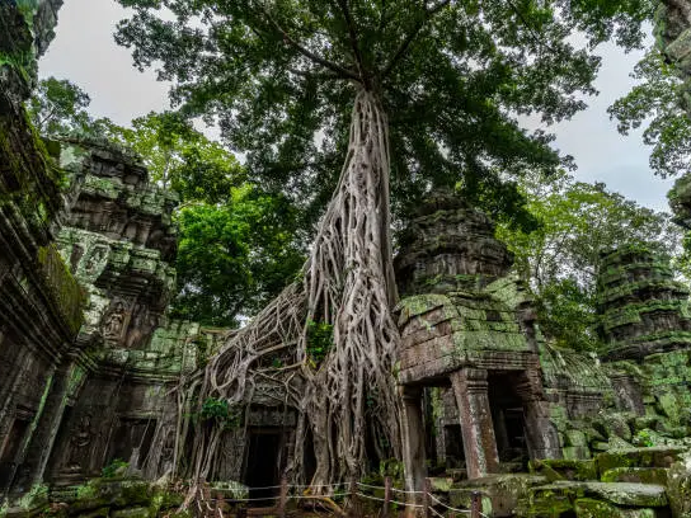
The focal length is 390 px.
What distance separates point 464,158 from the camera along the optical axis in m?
12.1

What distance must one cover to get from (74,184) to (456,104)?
997cm

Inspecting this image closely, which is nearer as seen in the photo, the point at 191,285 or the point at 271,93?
the point at 271,93

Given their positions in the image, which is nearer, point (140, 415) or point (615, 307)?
point (140, 415)

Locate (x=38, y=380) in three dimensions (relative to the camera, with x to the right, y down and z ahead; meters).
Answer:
(-3.60, 1.43, 4.66)

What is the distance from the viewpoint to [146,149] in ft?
56.0

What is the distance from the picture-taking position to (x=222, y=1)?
329 inches

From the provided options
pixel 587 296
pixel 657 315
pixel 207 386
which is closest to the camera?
pixel 207 386

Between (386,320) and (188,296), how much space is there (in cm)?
1033

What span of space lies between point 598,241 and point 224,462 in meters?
18.1

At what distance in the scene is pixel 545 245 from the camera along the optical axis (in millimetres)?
18385

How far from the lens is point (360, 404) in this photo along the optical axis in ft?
19.1

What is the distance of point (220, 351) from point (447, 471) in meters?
4.38

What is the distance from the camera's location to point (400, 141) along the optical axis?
42.2ft

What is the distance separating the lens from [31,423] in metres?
4.65

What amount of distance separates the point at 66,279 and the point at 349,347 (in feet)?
12.9

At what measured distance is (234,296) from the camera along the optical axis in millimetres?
14862

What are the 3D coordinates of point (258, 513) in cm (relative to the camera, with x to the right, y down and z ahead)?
(-129, 381, 583)

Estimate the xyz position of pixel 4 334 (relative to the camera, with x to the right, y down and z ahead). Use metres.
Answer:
(-2.99, 0.66, 3.49)

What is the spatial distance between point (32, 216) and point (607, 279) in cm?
1636

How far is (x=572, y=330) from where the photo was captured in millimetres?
15591

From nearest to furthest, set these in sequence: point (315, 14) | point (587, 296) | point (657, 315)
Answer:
point (315, 14), point (657, 315), point (587, 296)

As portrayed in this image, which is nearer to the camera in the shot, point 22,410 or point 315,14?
point 22,410
